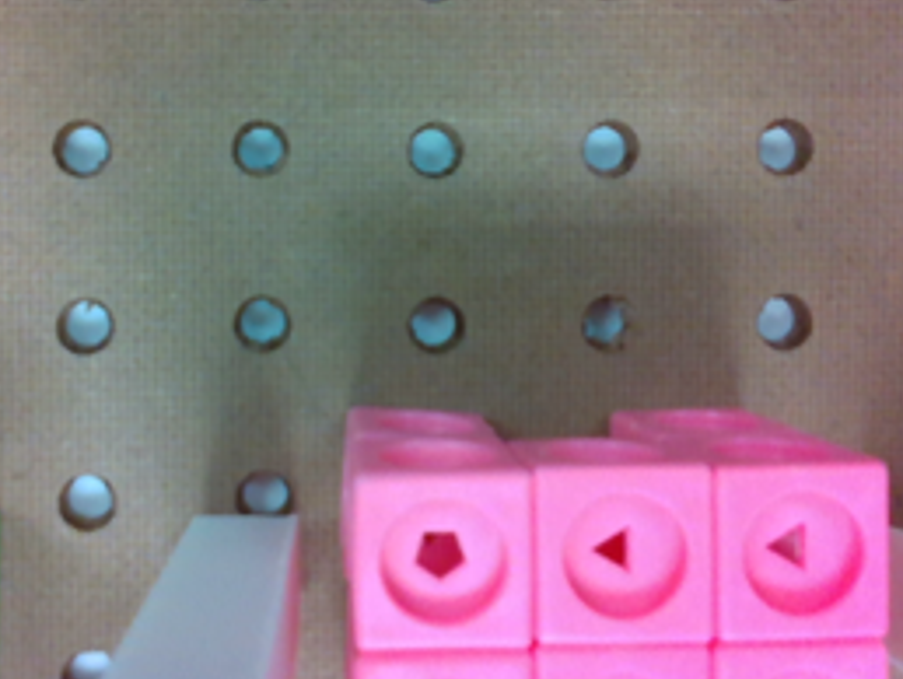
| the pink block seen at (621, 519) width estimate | 1.9cm |
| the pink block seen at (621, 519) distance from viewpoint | 11.8cm |
